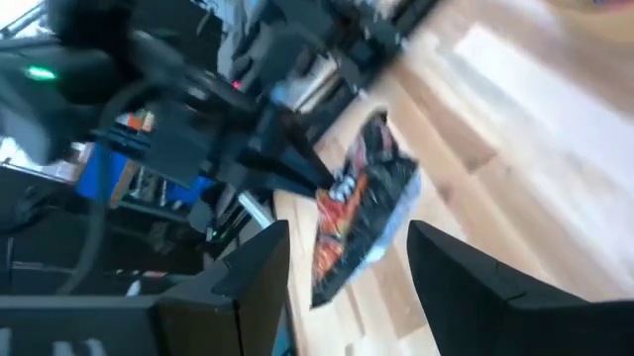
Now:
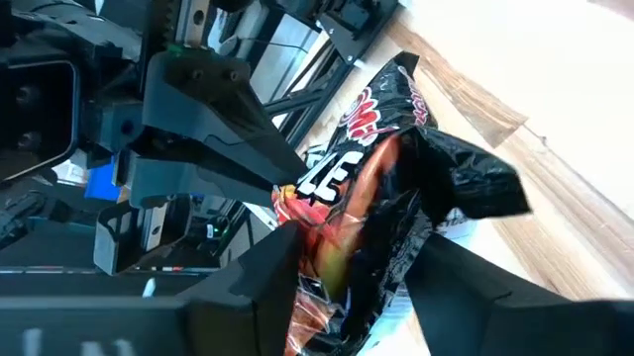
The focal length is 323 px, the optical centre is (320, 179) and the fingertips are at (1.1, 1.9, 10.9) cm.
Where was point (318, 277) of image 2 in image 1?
[338, 232]
